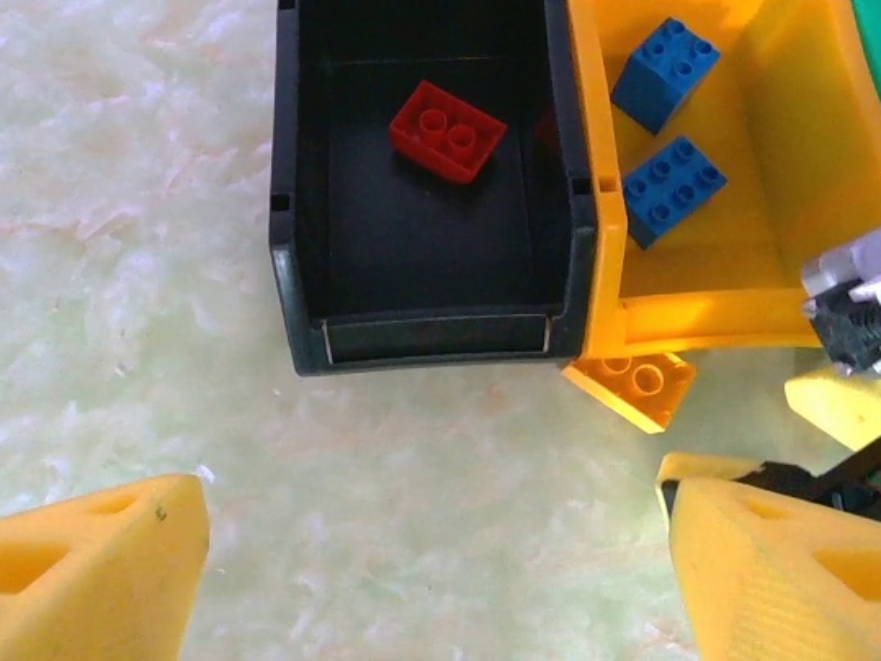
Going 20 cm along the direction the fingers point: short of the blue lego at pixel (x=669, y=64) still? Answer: yep
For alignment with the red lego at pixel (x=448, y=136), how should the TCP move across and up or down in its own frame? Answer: right by 0.3 cm, down by 2.2 cm
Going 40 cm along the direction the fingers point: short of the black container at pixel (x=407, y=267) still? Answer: nope
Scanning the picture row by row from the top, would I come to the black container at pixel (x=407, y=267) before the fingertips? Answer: yep
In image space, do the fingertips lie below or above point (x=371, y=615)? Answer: above
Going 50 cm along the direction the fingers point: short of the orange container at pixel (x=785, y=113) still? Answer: nope
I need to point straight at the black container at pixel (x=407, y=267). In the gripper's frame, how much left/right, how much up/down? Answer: left by 1.6 cm, down by 7.8 cm
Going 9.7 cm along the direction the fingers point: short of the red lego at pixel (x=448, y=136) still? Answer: yep
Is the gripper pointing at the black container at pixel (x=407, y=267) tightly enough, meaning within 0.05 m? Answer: nope
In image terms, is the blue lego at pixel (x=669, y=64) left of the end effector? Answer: nope
